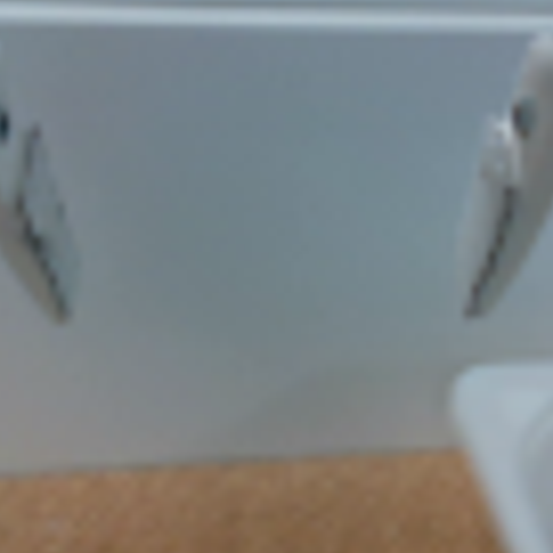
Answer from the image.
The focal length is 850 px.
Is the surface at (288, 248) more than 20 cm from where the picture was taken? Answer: yes
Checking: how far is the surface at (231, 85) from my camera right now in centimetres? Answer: 35.3
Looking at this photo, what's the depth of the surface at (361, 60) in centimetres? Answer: 35.4
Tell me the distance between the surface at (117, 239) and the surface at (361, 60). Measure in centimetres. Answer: 13.3
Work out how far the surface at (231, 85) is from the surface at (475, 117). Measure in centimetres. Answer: 10.8
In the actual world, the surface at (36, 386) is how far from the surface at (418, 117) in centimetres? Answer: 22.5
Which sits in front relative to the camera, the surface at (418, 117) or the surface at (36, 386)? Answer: surface at (418, 117)
